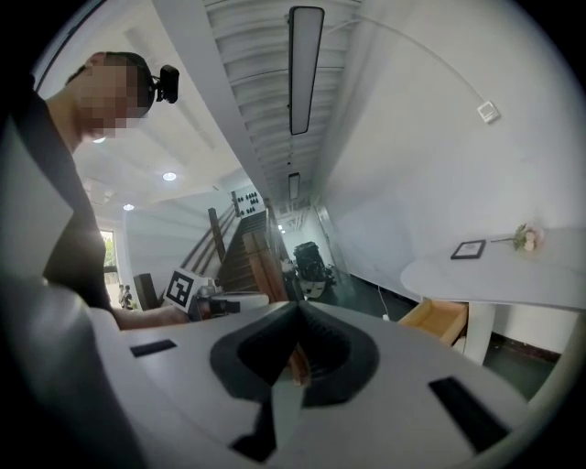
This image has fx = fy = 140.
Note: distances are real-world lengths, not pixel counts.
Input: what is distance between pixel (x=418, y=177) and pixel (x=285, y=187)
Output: approx. 2.94 meters
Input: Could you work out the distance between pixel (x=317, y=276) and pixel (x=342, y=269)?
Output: approx. 0.73 meters
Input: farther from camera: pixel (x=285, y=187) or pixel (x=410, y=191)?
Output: pixel (x=285, y=187)
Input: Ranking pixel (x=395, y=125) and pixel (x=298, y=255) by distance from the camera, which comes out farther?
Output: pixel (x=298, y=255)
